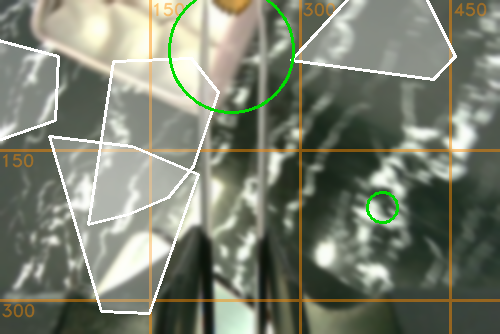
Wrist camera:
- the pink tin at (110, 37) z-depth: 30.8cm
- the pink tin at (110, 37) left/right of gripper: Left
